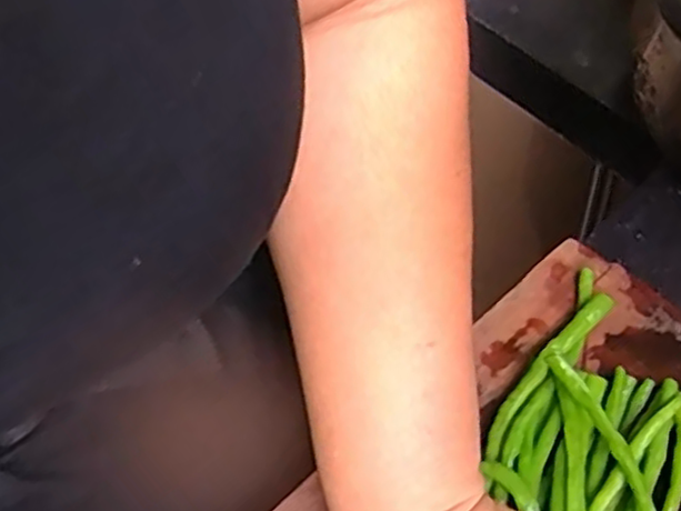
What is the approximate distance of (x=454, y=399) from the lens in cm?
28.2

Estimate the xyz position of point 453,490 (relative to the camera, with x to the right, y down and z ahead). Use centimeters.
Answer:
(4.1, 8.5, 27.5)

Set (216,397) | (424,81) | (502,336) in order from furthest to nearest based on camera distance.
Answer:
(502,336) → (216,397) → (424,81)

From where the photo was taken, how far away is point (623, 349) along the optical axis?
0.346 meters

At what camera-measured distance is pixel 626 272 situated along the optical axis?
36.9 cm

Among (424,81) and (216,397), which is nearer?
(424,81)

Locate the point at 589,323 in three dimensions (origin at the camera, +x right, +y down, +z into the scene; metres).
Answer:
(0.115, 0.032, 0.344)

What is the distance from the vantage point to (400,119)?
270 mm

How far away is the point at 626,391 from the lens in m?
0.332

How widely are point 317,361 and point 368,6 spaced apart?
0.415 feet

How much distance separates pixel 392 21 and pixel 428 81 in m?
0.023

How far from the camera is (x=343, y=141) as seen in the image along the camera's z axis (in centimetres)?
27.2

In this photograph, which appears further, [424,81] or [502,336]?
[502,336]

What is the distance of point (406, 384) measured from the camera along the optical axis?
0.903 feet

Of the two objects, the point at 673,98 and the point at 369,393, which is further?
the point at 673,98

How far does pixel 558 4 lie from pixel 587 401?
1.313ft

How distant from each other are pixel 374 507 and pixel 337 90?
145 millimetres

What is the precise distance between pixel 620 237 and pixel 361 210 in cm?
21.8

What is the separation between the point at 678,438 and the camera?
0.311m

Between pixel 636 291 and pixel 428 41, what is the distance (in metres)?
0.174

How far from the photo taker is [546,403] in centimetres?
32.4

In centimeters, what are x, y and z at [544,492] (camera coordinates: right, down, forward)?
(8.3, 9.7, 30.5)

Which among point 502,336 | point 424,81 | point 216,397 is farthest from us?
point 502,336
